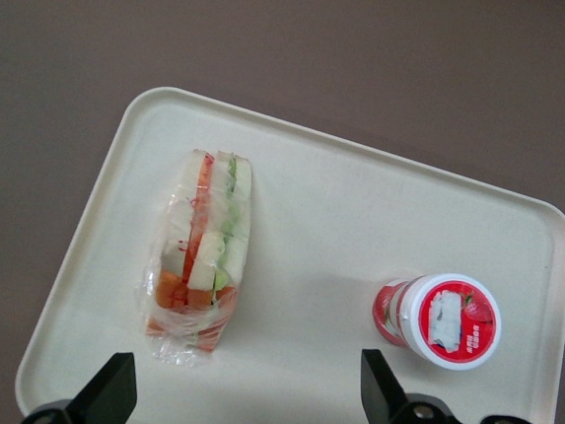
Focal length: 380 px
For the log: distance between point 438,266 and point 146,70 (cm)? Roughly is fine. Leave out the unit.
29
Along the viewing direction, how far away is point 367,251 (cm)? Roughly is fine. Leave out the unit.
30
Based on this photo, what's the distance between point 367,251 and point 336,236 (cm)? Roughly is fine. Leave out the unit.
3
Estimate depth: point 336,236. In cm, please. Roughly is fine. Leave out the unit.
30
What depth would a depth sensor at the camera report for point 23,312 (cm)? Roughly is fine. Leave out the unit.
27
